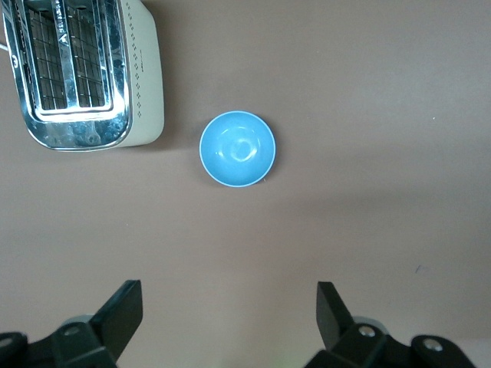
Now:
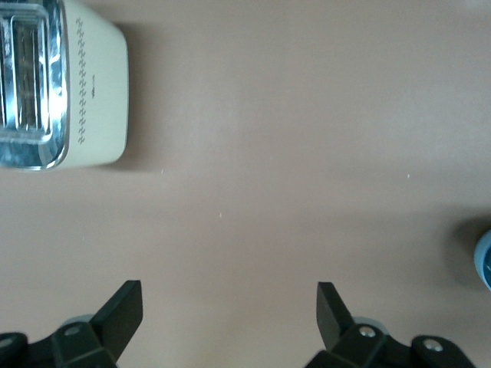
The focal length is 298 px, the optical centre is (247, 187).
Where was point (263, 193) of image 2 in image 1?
[302, 152]
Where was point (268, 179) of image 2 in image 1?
[306, 137]
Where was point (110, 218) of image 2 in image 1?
[153, 199]
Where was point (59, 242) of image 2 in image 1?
[102, 231]
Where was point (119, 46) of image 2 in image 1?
[150, 22]
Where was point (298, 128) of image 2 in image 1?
[329, 86]
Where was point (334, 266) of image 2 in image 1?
[373, 210]
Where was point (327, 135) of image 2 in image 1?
[355, 89]
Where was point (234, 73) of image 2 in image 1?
[262, 40]
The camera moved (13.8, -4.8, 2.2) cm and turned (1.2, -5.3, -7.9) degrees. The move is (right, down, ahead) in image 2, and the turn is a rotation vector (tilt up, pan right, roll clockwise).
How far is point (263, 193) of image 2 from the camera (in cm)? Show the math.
Same point in image 1: (302, 152)
Lens distortion: small
Without the rotation = (302, 152) rotated by (-1.2, 5.3, 7.9) degrees = (335, 168)
Disparity in x = 335 - 263 = 72 px
Pixels from centre = 335 - 247 = 88 px
Depth = (focal length * move right - pixels from centre * move ahead) / disparity = (298 * 13.8 - 88 * 2.2) / 72 = (4112.4 - 193.6) / 72 = 3918.8 / 72 = 54.4 cm
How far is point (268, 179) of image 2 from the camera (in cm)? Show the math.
Same point in image 1: (306, 137)
Lens distortion: small
Without the rotation = (306, 137) rotated by (-1.2, 5.3, 7.9) degrees = (341, 153)
Disparity in x = 341 - 268 = 73 px
Pixels from centre = 341 - 247 = 94 px
Depth = (focal length * move right - pixels from centre * move ahead) / disparity = (298 * 13.8 - 94 * 2.2) / 73 = (4112.4 - 206.8) / 73 = 3905.6 / 73 = 53.5 cm
